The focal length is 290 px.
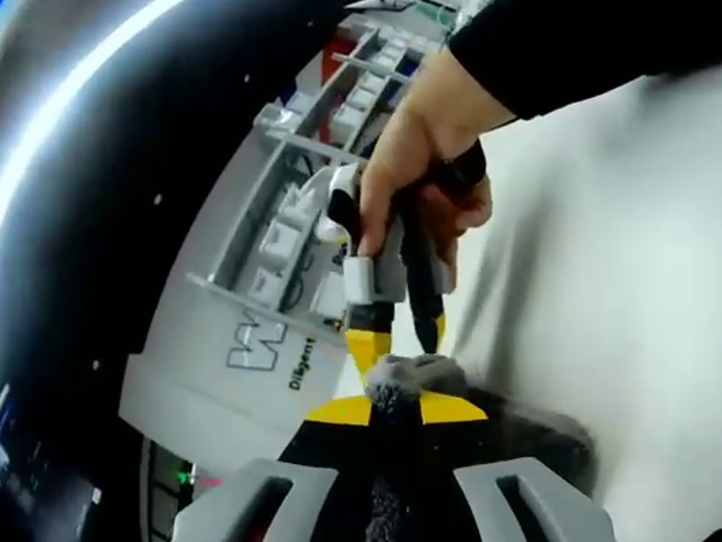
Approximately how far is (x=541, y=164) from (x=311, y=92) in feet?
13.924

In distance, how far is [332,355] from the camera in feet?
8.792

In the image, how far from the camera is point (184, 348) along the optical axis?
2.428 m

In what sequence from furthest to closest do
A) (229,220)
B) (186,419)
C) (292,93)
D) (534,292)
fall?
1. (292,93)
2. (229,220)
3. (186,419)
4. (534,292)

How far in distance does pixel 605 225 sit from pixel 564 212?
0.048m

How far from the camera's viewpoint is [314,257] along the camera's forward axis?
2911 millimetres

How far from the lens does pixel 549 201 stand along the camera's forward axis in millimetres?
195

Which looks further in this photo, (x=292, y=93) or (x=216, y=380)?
(x=292, y=93)

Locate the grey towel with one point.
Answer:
[410,378]

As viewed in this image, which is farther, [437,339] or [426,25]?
[426,25]

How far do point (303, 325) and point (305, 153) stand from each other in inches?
81.34

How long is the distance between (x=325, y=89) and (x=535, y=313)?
3326 mm

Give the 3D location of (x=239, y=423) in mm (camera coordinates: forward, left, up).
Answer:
(2279, 1171, -1421)

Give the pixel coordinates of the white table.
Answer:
(659, 294)

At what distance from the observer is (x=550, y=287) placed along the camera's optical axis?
16.7cm

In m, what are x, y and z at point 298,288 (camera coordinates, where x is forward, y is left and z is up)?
(2.801, 0.618, -0.174)

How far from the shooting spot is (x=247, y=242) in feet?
8.572

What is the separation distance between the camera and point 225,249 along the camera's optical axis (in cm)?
216.1

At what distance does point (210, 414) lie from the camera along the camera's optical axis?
2227 mm
